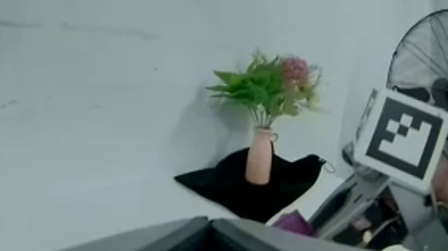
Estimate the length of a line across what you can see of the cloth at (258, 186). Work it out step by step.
True size ≈ 29.5 cm
Opposite edges: (176, 181), (306, 190)
Apparent size = sqrt((306 - 176)^2 + (190 - 181)^2) = 130 px
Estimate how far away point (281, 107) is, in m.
0.56
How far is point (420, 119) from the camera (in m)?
0.15
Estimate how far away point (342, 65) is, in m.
1.05
